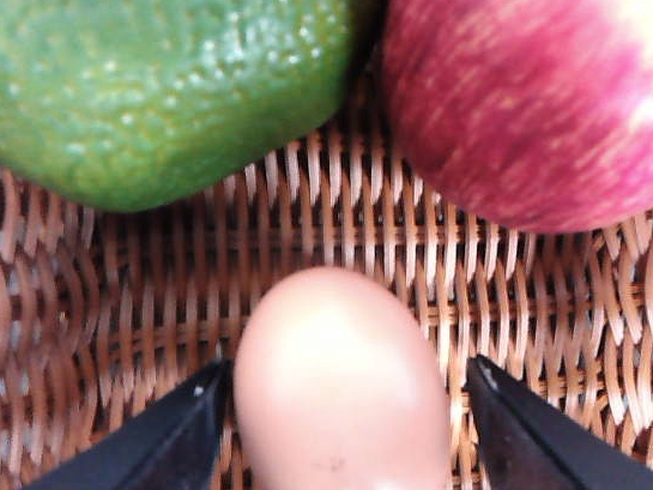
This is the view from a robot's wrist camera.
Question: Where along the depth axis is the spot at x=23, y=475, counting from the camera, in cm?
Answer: 11.6 cm

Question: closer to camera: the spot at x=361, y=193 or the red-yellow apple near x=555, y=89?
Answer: the red-yellow apple near x=555, y=89

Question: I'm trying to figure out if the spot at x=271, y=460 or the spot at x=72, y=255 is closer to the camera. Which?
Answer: the spot at x=271, y=460

